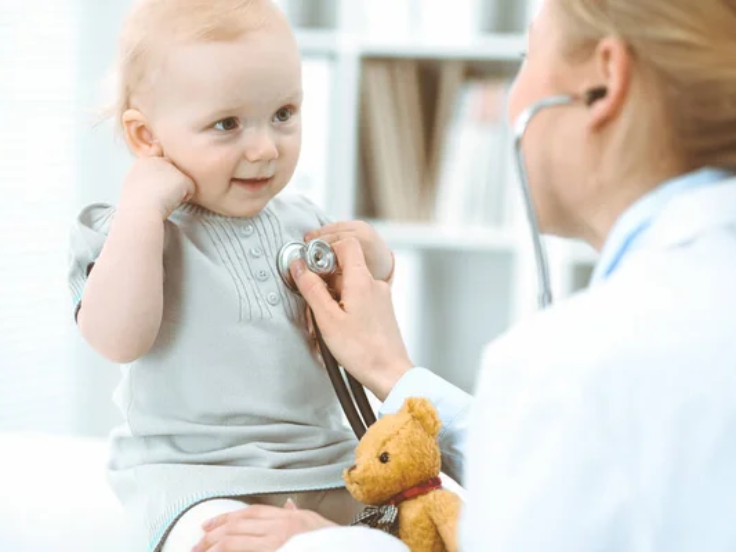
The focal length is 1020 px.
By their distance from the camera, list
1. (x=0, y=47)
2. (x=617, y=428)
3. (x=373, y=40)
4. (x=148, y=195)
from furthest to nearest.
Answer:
(x=373, y=40)
(x=0, y=47)
(x=148, y=195)
(x=617, y=428)

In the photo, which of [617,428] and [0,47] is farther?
[0,47]

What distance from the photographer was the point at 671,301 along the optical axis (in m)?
0.77

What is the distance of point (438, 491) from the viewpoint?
1121 mm

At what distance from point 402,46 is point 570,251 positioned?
0.74m

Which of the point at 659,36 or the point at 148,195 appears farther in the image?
the point at 148,195

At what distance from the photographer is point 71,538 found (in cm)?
144

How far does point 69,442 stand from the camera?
1775 millimetres

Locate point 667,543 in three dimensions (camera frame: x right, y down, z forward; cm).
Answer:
(23, 20, 76)

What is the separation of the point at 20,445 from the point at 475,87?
170 cm

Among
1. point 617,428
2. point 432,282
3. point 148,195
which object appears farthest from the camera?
point 432,282

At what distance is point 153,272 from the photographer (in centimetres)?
111

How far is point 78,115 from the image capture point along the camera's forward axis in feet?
8.66

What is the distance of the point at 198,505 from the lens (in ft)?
3.77

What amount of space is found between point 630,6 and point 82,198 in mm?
2078

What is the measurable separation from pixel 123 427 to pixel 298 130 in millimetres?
433

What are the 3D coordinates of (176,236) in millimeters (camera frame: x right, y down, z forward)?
(-227, -47, 1202)

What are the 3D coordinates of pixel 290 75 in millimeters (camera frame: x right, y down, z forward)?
(-91, -236, 1195)

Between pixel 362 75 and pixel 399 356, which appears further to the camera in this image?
pixel 362 75

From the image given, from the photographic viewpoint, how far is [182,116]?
3.82ft

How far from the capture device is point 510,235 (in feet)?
9.61

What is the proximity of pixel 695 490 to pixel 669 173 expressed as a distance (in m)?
0.29

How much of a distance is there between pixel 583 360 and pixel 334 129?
7.22 feet
